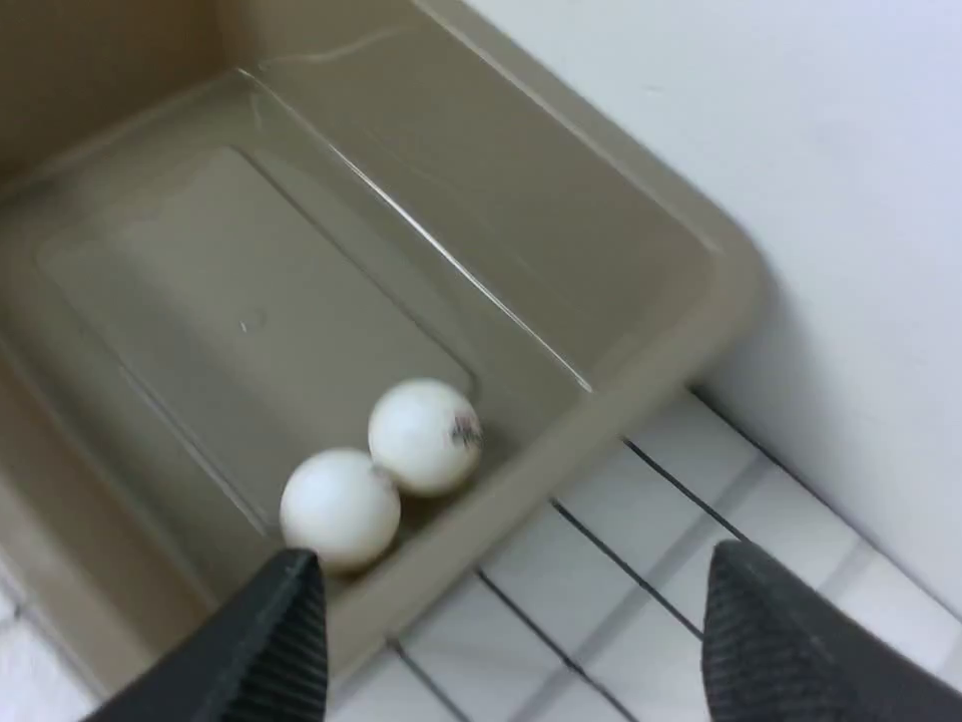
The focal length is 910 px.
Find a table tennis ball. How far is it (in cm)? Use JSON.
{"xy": [425, 424], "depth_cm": 31.1}
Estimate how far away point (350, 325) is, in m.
0.37
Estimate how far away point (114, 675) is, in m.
0.22
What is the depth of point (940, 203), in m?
0.24
